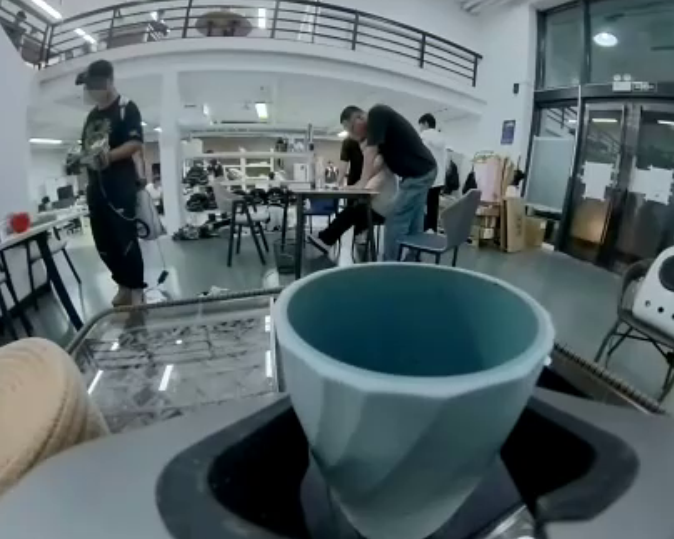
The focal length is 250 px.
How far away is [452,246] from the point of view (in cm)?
147.6

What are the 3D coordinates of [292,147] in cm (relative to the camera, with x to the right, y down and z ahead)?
(-75.8, -193.0, 388.9)

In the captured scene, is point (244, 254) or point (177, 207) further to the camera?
point (177, 207)

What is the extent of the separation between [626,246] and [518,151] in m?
2.336

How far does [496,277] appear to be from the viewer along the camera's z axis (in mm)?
2134

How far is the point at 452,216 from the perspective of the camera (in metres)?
1.337

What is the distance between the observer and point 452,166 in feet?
14.895

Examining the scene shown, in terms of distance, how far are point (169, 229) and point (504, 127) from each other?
5.603m

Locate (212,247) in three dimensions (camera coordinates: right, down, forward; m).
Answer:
(-1.462, -0.250, 2.936)

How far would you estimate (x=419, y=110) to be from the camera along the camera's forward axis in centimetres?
440.3

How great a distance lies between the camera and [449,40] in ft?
11.257

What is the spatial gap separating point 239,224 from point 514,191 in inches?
154.82

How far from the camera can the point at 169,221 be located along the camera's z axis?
332.6cm

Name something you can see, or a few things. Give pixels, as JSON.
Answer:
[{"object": "cup", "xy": [411, 381]}]

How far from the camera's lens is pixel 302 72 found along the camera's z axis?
10.544 ft

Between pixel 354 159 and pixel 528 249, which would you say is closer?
pixel 354 159

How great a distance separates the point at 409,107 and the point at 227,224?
153.72 inches

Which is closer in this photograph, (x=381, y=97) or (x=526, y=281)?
(x=526, y=281)
